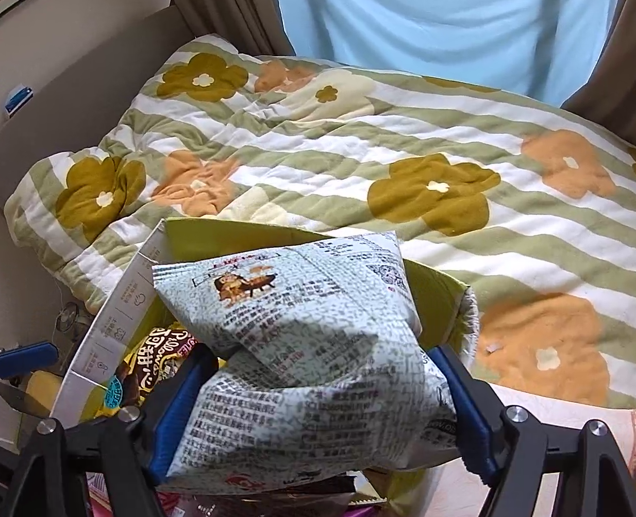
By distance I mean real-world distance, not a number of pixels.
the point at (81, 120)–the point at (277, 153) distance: 68.3 centimeters
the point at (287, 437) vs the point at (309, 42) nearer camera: the point at (287, 437)
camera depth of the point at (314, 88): 80.8 centimeters
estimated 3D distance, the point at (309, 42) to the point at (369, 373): 139.1 centimeters
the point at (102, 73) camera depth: 74.6 centimeters
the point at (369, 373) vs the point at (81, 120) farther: the point at (81, 120)
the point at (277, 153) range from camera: 72.4 centimeters
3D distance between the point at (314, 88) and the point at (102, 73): 73.3 centimeters
